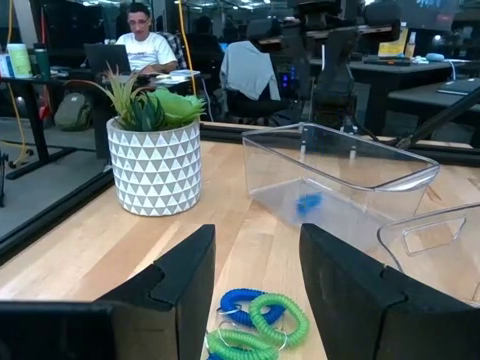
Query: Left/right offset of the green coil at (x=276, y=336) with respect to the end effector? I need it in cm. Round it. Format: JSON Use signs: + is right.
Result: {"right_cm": 3}
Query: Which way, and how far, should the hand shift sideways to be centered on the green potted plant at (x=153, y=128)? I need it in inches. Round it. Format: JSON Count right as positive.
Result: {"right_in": -4}
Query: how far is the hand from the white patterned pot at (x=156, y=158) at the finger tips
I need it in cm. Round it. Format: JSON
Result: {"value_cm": 34}
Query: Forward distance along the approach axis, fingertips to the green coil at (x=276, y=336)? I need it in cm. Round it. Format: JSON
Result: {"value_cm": 12}
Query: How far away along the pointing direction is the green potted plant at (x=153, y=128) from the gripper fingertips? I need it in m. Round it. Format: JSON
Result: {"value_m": 0.33}
